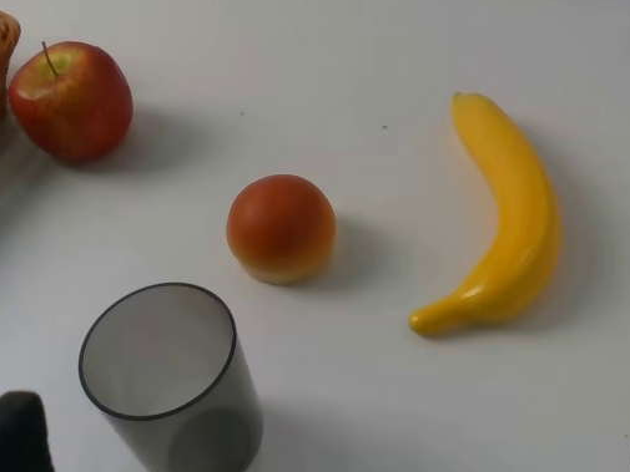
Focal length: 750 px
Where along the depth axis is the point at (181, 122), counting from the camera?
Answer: Close to 58.3 centimeters.
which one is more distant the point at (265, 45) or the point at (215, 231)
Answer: The point at (265, 45), it's more distant.
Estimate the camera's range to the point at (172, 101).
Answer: Approximately 60.2 centimeters.
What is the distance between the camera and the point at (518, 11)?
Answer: That's 62.9 centimeters.
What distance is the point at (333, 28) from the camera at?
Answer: Approximately 64.3 centimeters.
